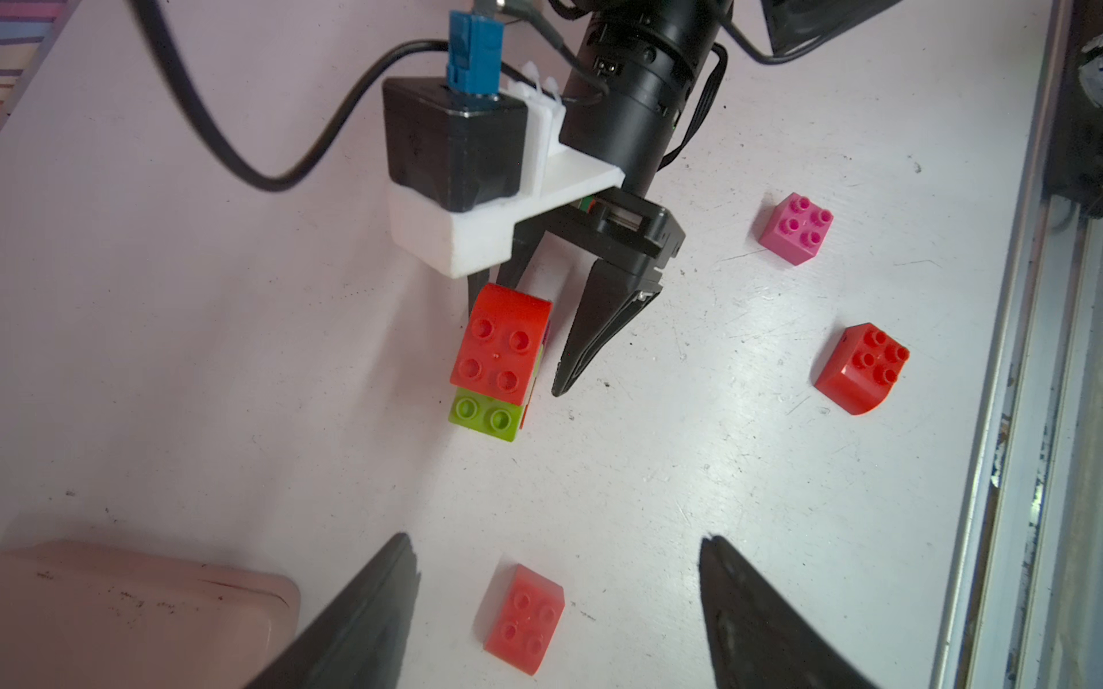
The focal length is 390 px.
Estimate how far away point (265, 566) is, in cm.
23.4
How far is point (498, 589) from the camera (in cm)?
23.7
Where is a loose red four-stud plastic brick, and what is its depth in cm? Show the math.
Position in the image: (524, 618)
Endpoints: (501, 610), (554, 631)
Span in pixels = sqrt((554 - 501)^2 + (631 - 610)^2) = 57 px
Real span ≈ 3.2 cm
Distance = focal length * real span / span in pixels = 390 * 3.2 / 57 = 21.9 cm
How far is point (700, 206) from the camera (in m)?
0.276
